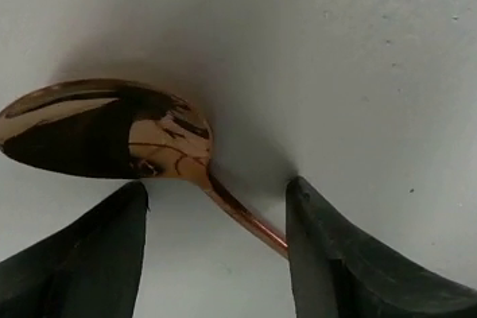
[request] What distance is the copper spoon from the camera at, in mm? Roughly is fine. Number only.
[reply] 118
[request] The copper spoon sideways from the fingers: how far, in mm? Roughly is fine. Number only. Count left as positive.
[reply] +28
